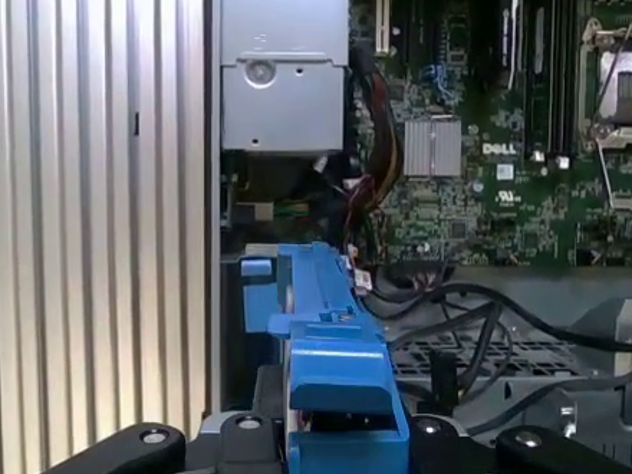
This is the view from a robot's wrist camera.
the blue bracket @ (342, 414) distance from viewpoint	112 mm
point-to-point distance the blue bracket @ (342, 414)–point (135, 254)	401 mm
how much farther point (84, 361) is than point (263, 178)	107 mm
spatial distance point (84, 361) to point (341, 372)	429 mm
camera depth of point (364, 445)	108 mm
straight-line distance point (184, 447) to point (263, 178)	277 mm
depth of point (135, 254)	480 mm
